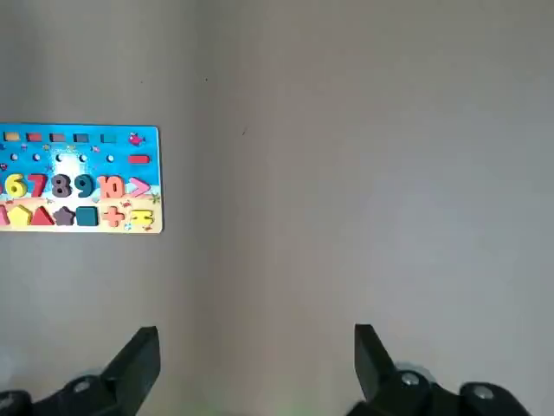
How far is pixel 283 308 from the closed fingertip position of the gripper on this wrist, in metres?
0.459

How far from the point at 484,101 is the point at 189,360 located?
2.214 feet

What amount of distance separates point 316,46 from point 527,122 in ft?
1.189

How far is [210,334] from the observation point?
0.606m

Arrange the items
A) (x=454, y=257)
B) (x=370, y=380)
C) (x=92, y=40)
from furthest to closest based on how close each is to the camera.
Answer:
(x=454, y=257) > (x=92, y=40) > (x=370, y=380)

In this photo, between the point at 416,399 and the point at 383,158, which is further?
the point at 383,158

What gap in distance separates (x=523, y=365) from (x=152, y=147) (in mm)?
768

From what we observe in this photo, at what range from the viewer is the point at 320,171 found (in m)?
0.557

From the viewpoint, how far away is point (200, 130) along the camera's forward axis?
544mm

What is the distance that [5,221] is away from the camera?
0.562 meters

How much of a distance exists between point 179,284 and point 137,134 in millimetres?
264

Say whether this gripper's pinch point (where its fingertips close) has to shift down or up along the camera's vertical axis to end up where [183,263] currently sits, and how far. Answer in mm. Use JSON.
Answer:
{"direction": "down", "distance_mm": 38}

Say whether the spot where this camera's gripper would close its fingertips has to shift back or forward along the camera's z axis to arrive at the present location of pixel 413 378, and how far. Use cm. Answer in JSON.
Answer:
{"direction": "back", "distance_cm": 6.0}

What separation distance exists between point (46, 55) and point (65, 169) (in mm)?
178

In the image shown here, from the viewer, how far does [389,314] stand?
599 mm

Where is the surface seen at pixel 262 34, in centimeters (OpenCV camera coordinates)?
(-2.4, -27.1, 51.5)

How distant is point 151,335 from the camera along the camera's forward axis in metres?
0.143

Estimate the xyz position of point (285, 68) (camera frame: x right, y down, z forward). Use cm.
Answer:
(1.1, -22.2, 52.5)

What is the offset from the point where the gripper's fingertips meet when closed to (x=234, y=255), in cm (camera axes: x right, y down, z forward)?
(-6.8, 2.4, 42.5)

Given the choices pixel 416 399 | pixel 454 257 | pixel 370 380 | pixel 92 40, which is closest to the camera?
pixel 416 399

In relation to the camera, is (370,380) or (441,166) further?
(441,166)

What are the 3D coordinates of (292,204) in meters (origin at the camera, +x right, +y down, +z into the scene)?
(0.024, -0.009, 0.566)

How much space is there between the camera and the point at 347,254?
0.580 metres

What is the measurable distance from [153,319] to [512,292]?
2.113 feet

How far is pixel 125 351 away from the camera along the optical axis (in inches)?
4.63

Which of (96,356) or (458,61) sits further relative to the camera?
(96,356)

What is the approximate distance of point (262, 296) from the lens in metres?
0.594
